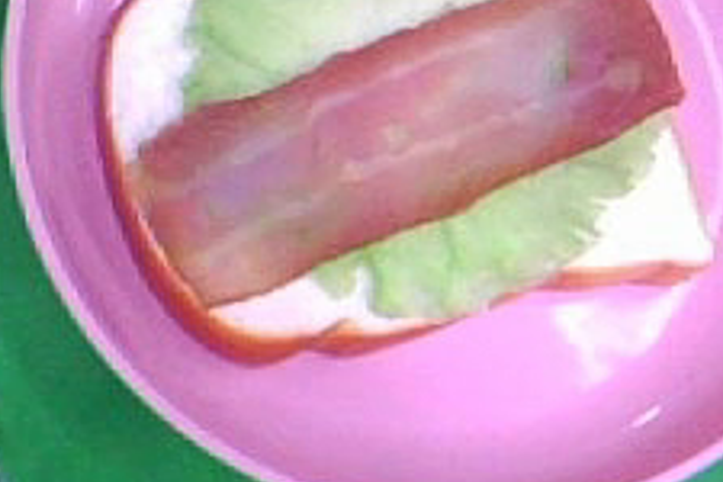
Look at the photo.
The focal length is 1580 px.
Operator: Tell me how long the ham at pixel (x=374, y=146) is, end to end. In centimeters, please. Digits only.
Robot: 12.7
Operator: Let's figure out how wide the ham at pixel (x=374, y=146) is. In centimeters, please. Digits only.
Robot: 4.3
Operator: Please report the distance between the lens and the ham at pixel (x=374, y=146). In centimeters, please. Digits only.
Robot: 36.3
